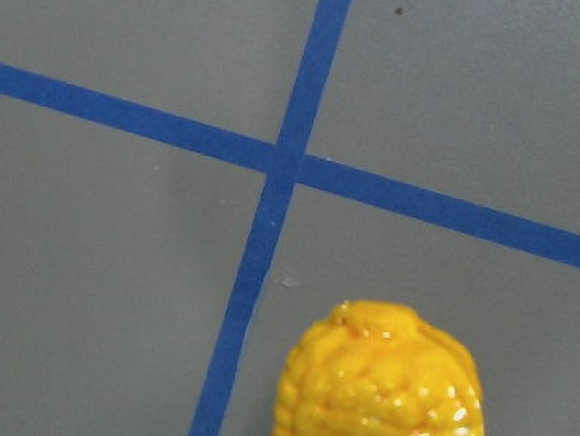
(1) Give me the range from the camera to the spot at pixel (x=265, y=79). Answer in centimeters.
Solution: The camera is 21.3 cm from the spot at pixel (x=265, y=79).
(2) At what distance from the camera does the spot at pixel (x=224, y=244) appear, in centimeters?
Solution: 21.8 cm, roughly.
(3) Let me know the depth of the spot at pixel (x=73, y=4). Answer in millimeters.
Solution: The camera is 220 mm from the spot at pixel (x=73, y=4).
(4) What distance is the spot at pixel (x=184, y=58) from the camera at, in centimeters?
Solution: I'd estimate 21.6 cm.
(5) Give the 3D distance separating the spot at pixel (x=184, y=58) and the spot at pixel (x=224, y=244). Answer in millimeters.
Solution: The distance is about 64 mm.
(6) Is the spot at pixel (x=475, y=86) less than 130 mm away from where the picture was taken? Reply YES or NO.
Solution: NO
